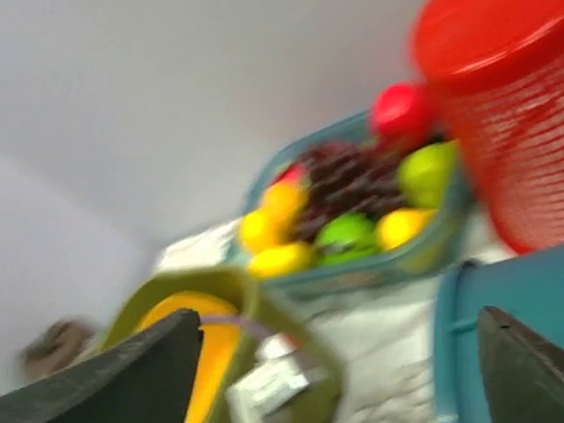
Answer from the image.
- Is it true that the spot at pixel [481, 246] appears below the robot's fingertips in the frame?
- No
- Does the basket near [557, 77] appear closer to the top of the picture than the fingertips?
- Yes
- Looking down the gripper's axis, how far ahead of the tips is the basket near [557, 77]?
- 0.251 metres
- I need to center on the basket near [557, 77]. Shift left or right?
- Right
